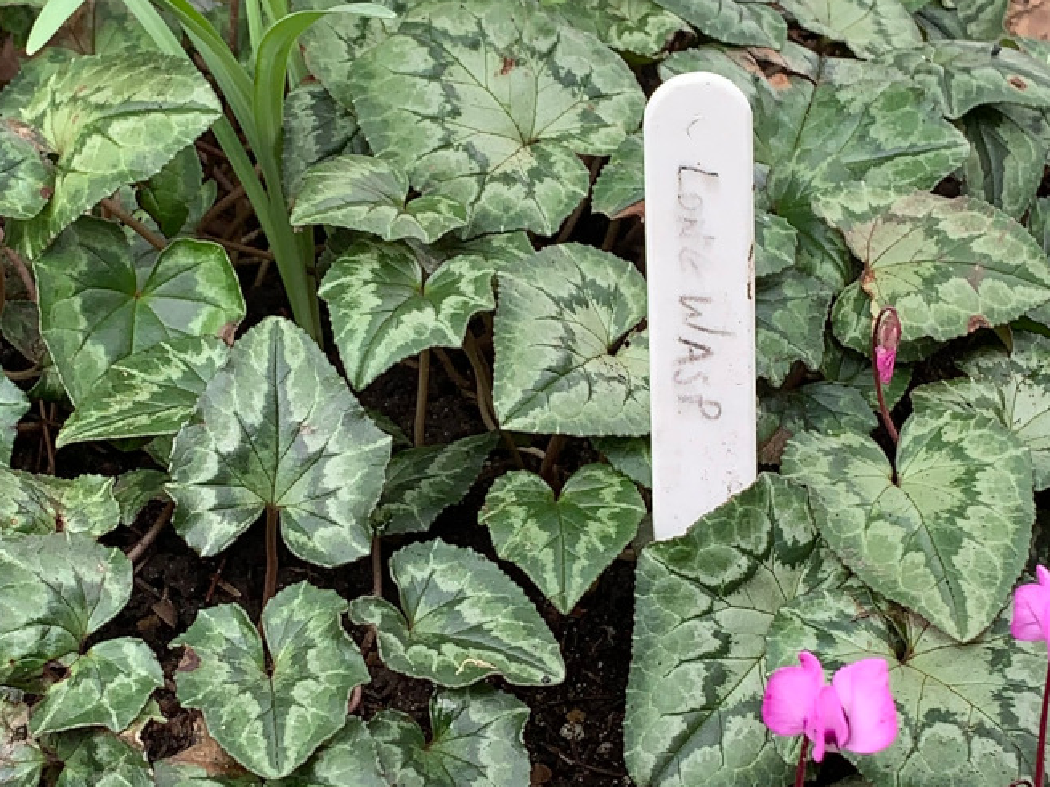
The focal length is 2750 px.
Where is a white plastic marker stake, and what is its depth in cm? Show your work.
Pixel: (700, 296)
Edges: (691, 527), (700, 74)
Size in pixels = √((700 − 691)² + (527 − 74)²) = 453 px
Physical size ≈ 9.5 cm
Distance = focal length × physical size ÷ size in pixels = 2750 × 9.5 ÷ 453 = 57.7 cm
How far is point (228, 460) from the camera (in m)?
0.60
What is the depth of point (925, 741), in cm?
57.7
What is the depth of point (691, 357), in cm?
58.3
